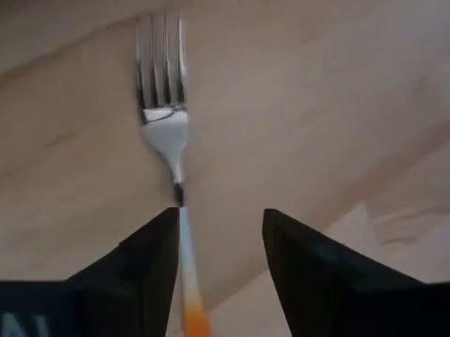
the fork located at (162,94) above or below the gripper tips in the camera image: above
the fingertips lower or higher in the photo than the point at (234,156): lower
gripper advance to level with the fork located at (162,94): 41 millimeters
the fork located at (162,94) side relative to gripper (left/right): left
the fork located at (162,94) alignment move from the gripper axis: left 25 millimeters, then up 42 millimeters
